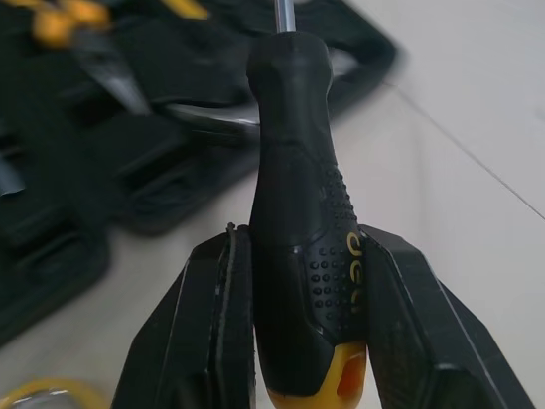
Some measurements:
(1) Is the surface at (340, 403) nearer to the point the photo was taken from than the surface at (102, 110)? Return a boolean.
Solution: true
(2) Is the surface at (297, 357) more in the foreground than the surface at (320, 49)? Return a boolean.
Solution: true
(3) What depth would a depth sensor at the camera report for the surface at (292, 82) in m?
Solution: 0.096 m
